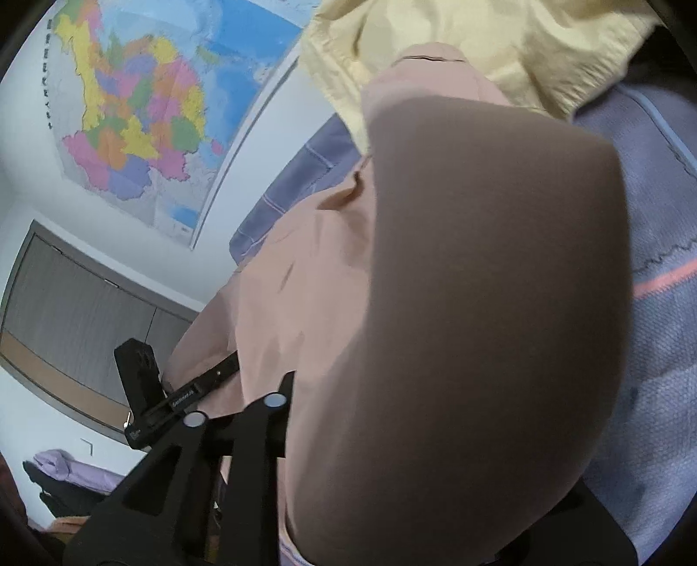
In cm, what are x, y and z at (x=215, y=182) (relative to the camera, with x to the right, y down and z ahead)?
(-28.9, -21.8, 50.2)

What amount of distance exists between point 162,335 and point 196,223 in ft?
3.253

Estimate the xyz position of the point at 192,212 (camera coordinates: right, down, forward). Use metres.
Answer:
(-0.421, -0.190, 0.620)

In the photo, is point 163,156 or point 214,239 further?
point 214,239

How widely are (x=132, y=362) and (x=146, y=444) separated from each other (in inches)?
3.46

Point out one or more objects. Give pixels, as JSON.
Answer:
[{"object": "wall map", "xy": [144, 109]}, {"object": "grey wardrobe", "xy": [74, 296]}, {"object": "pink garment", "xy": [305, 270]}]

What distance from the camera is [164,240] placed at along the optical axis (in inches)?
30.98

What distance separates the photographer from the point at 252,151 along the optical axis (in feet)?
1.353

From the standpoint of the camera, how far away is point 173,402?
20.2 cm

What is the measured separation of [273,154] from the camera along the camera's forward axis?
0.416 m

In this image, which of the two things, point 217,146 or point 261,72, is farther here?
point 217,146

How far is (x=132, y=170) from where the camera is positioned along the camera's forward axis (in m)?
0.472

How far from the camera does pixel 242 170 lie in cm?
45.5

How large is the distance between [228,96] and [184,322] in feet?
4.590

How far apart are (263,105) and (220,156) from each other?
161mm

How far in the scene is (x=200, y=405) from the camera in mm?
220

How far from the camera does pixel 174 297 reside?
1.322 m

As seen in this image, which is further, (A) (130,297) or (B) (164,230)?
(A) (130,297)
